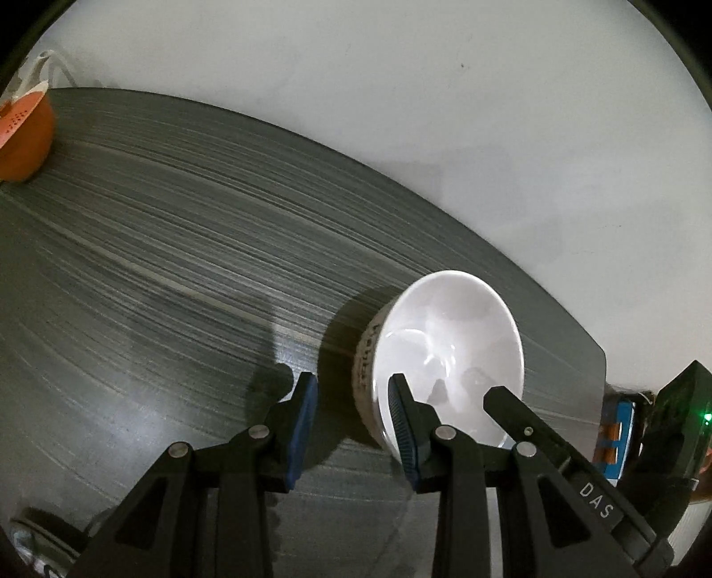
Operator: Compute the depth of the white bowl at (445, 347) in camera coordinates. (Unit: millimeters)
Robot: About 171 millimeters from the camera.
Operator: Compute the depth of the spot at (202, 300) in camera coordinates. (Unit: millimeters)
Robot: About 136 millimeters from the camera.
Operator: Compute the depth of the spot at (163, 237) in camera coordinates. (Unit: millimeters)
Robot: About 131 millimeters from the camera.
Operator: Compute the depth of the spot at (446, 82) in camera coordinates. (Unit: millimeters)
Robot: About 114 millimeters from the camera.
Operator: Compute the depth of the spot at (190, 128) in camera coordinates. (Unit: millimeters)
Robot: About 147 millimeters from the camera.
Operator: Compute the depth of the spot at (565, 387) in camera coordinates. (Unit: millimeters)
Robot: About 274 millimeters from the camera.
